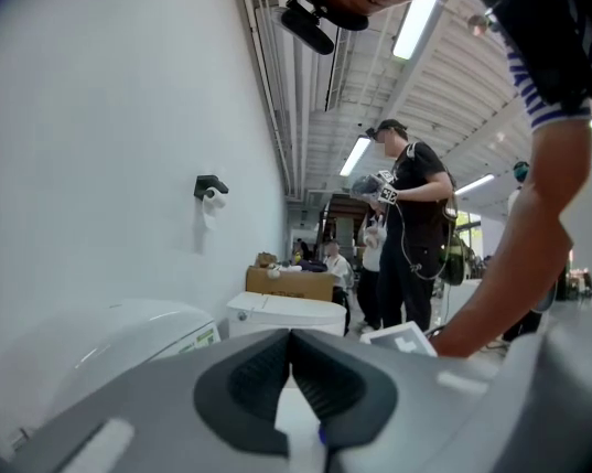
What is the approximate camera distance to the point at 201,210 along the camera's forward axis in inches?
29.91

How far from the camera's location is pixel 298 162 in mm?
3007

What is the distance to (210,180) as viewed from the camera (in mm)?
699

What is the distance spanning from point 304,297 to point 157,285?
47.19 inches

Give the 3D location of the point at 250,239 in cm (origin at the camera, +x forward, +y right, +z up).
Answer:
(163.4, -45.3, -3.1)

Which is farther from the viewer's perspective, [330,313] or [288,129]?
[288,129]

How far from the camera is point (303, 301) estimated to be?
1070mm

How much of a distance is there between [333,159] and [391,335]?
356.1 centimetres

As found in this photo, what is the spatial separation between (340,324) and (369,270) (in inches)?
40.06

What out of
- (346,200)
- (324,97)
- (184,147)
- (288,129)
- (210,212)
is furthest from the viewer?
(346,200)

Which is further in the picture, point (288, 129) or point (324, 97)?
point (288, 129)

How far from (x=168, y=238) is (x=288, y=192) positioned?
12.588 feet

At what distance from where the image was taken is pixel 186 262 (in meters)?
0.658

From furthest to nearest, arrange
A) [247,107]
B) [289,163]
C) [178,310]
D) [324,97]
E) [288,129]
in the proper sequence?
[289,163] > [288,129] > [324,97] > [247,107] > [178,310]

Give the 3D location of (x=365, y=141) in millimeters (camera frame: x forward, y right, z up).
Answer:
(2257, 1042, 1426)

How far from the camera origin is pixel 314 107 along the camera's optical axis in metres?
1.846

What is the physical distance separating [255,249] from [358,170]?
9.445 ft

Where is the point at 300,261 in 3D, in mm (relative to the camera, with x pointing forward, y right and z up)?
(1743, 48, -268)

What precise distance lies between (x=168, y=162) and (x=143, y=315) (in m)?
0.584

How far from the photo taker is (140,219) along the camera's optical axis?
41.1 cm

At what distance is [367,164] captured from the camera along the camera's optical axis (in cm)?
318.8

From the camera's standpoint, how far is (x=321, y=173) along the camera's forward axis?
3755 millimetres

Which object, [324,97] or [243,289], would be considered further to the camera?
[324,97]
